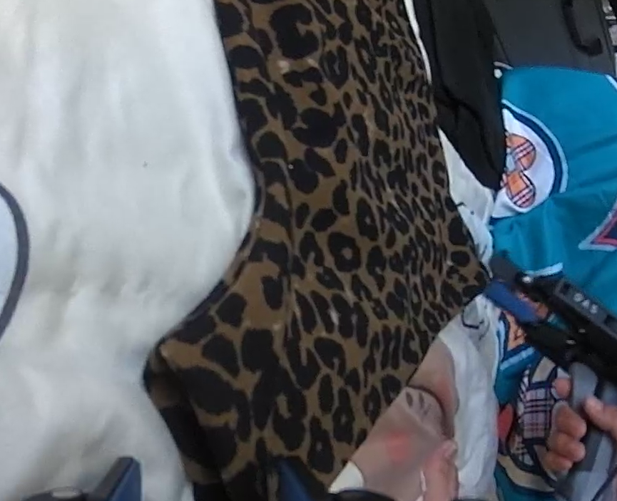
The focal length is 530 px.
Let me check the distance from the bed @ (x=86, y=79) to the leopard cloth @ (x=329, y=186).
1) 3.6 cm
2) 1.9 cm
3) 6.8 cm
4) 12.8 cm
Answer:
4
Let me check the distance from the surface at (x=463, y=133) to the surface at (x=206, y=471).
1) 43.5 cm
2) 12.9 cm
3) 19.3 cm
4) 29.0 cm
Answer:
1
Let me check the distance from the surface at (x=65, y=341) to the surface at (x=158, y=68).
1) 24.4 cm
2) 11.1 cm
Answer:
2
